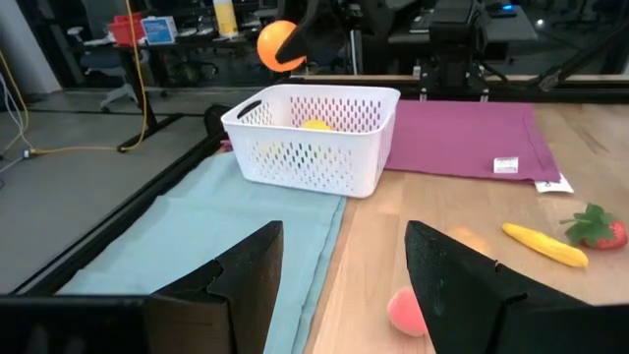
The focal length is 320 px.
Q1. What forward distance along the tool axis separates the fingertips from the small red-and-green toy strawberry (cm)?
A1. 14

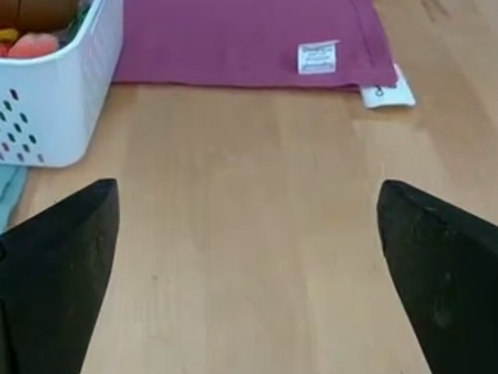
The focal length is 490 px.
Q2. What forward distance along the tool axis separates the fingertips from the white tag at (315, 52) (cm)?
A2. 24

